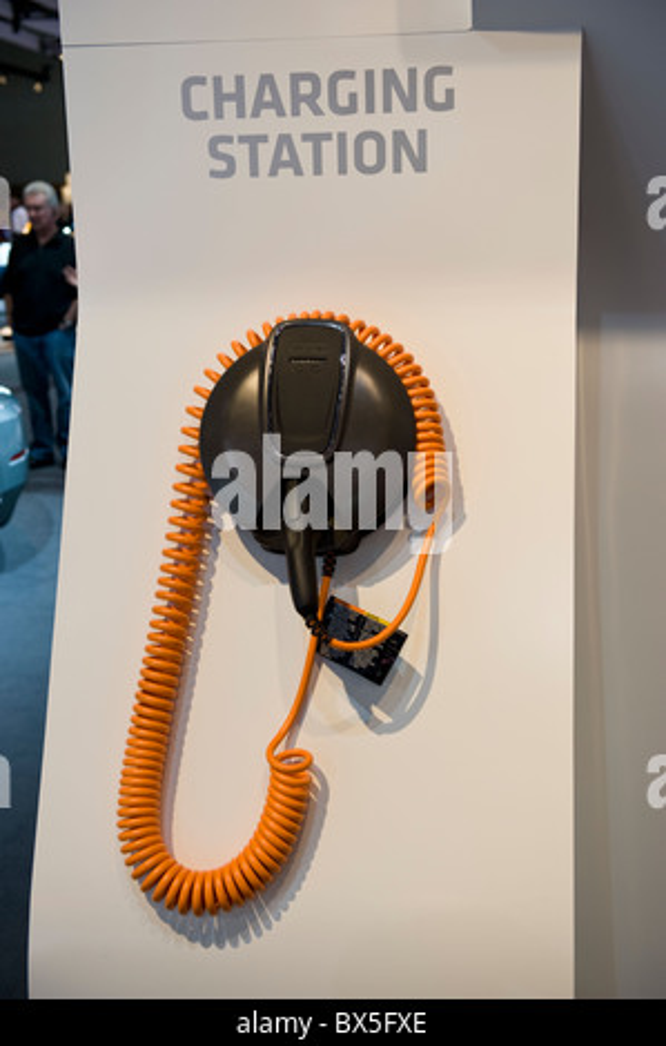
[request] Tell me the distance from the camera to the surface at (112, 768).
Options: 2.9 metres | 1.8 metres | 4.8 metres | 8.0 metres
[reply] 1.8 metres
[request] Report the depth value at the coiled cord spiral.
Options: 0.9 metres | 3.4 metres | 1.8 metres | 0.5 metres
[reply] 1.8 metres
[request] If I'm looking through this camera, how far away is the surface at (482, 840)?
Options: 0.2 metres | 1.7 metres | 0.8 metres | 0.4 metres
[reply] 1.7 metres
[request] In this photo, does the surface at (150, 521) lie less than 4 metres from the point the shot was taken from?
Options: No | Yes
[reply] Yes
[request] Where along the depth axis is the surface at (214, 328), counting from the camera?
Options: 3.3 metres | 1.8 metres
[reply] 1.8 metres
